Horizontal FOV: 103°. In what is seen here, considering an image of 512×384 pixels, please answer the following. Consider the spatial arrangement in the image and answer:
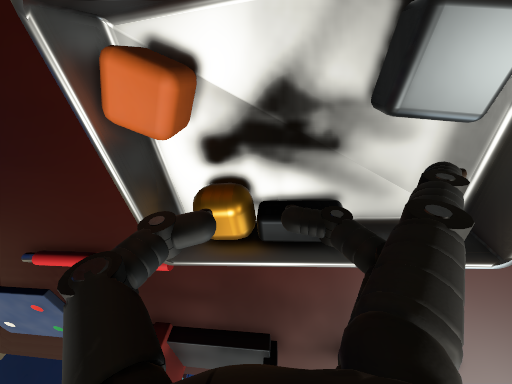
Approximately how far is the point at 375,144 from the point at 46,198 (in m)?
0.32

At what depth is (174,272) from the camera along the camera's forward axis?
10.48 inches

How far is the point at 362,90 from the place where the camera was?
0.13m

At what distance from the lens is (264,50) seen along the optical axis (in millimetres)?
120

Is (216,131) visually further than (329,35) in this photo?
Yes

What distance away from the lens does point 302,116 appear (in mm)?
138

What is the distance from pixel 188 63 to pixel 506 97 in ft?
0.63

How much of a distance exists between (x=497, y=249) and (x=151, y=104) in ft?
0.78

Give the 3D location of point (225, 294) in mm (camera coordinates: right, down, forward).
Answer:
(-42, 143, 283)

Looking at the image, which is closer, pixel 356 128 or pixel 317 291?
pixel 356 128

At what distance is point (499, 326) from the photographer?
25.9cm

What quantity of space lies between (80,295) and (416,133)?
0.20 meters

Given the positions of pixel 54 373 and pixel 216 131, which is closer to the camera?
pixel 216 131

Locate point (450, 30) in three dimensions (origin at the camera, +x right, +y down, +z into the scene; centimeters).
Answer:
(8.1, -6.8, 8.5)

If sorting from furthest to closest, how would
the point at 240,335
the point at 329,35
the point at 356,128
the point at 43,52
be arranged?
the point at 240,335 → the point at 356,128 → the point at 329,35 → the point at 43,52

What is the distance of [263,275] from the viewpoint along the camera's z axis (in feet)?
0.82

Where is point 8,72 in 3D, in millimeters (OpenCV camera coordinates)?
(-180, -87, 148)

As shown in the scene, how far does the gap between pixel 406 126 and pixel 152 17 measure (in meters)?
0.17

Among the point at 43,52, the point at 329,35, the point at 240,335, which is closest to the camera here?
the point at 43,52

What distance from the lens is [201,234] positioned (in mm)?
109

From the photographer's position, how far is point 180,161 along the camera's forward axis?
0.548ft

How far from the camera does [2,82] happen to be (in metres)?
0.15

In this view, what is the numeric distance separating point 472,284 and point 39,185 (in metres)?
0.47
